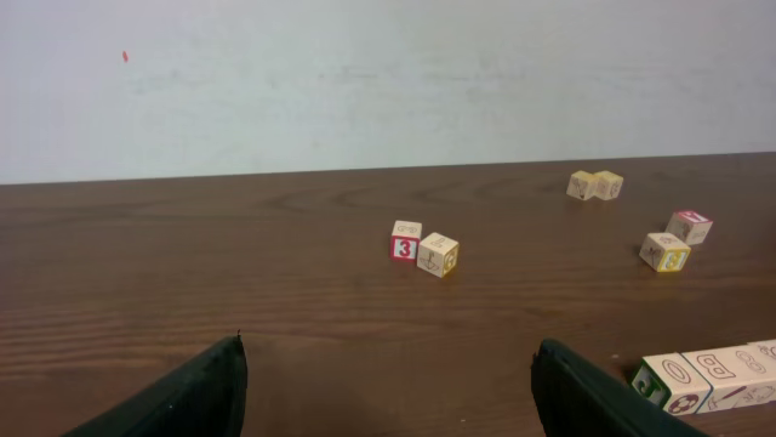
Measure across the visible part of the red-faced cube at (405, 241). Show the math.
Real span ≈ 3.8 cm
Edges: (403, 259), (408, 222)
Apparent span = √((408 - 403)² + (259 - 222)²) = 37 px
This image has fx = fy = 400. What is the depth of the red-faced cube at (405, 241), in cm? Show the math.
Depth = focal length × real span / apparent span = 400 × 3.8 / 37 = 41.1 cm
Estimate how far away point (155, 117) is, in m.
0.530
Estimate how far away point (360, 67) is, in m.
0.550
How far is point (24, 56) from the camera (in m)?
0.470
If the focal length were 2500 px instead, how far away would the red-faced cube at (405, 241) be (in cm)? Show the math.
Depth = focal length × real span / apparent span = 2500 × 3.8 / 37 = 256.8 cm
